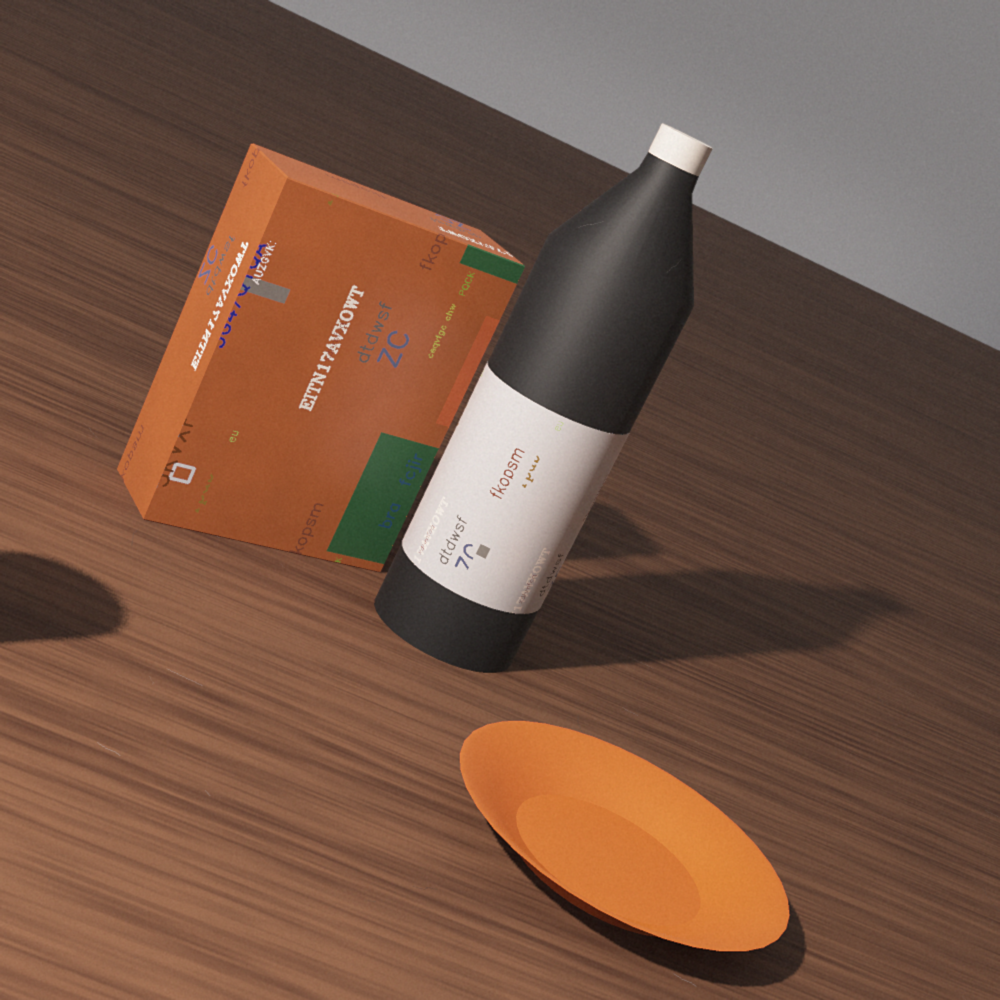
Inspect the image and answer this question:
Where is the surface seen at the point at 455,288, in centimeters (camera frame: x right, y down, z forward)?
(-2.5, -11.9, 90.0)

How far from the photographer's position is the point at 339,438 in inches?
35.95

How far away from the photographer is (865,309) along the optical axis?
14.088 ft

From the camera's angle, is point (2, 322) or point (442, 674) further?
point (2, 322)

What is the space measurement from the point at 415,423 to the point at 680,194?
0.674 ft

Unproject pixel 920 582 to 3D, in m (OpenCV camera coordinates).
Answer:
(0.421, 0.083, 1.604)

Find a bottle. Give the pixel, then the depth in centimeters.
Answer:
(549, 416), 84.8 centimeters

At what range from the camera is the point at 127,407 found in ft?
3.400

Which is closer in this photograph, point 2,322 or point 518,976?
point 518,976

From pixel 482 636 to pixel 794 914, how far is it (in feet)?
0.731

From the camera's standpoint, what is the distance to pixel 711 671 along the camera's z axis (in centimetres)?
107.8

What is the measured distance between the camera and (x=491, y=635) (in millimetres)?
891

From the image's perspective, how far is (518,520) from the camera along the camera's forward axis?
2.840ft

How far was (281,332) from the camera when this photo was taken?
0.866 meters

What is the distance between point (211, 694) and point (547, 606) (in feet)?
1.157

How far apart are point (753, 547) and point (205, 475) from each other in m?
0.672

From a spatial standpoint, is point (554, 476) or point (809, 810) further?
point (809, 810)

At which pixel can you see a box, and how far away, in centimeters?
[315,365], 88.5 centimeters

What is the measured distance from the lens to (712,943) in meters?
0.694
